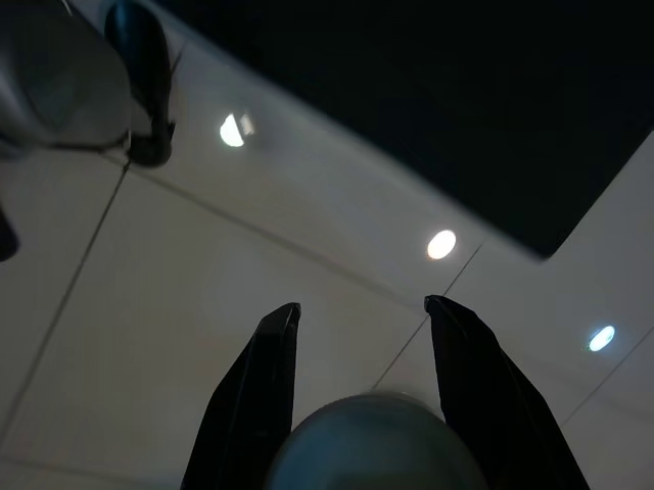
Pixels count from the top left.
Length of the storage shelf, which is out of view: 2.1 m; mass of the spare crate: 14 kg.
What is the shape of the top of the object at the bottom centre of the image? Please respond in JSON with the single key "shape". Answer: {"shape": "rounded"}
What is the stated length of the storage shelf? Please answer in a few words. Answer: 2.1 m
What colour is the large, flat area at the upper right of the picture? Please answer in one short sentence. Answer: The large, flat area is black.
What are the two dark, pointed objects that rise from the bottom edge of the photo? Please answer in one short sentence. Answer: They appear to be the fingers of the gripper.
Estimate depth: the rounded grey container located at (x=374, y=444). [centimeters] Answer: 6.3
